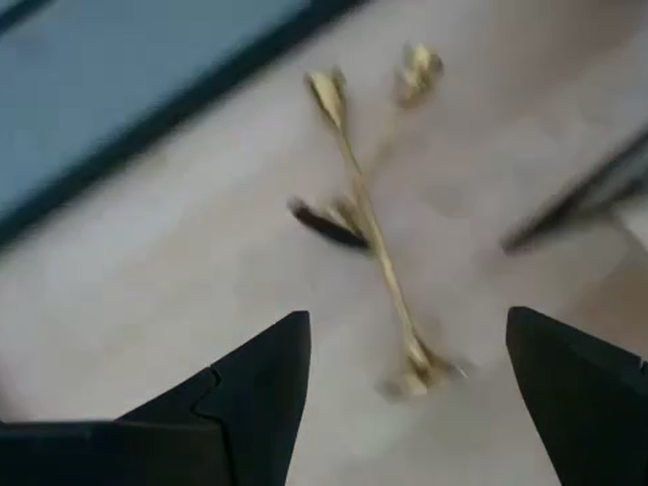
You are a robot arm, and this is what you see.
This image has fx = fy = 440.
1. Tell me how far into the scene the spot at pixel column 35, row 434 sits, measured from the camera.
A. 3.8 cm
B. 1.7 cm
A. 3.8 cm
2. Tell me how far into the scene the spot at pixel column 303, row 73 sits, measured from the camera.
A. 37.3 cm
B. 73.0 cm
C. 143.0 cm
A. 37.3 cm
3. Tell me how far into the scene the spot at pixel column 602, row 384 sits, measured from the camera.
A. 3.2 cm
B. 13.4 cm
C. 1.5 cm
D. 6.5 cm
D. 6.5 cm
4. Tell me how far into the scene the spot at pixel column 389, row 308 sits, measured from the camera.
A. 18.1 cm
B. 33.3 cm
B. 33.3 cm
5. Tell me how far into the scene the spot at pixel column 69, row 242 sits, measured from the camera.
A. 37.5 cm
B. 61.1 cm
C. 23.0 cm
A. 37.5 cm
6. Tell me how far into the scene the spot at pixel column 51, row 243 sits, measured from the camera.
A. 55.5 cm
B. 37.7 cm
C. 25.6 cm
B. 37.7 cm
